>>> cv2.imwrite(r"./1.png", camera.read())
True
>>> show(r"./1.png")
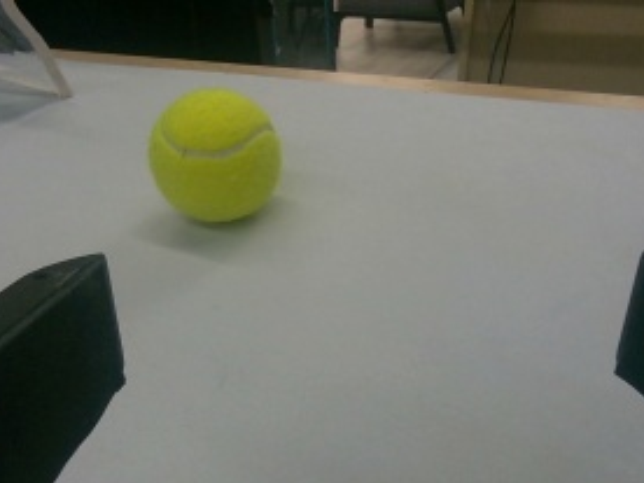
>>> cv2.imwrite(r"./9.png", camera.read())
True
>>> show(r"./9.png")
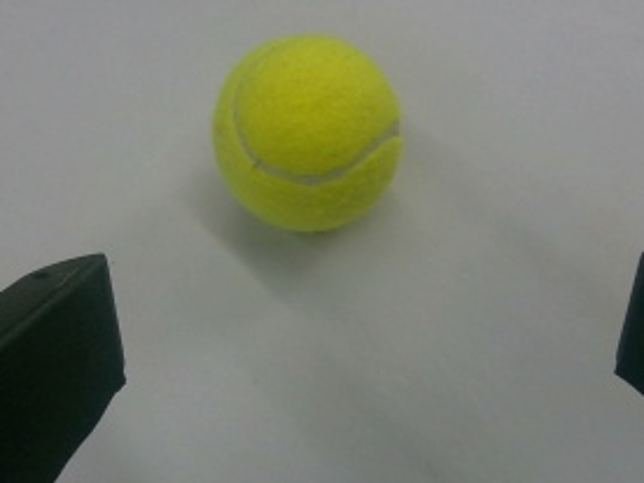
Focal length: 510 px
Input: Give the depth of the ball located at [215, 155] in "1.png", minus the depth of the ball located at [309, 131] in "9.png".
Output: 3.2 inches
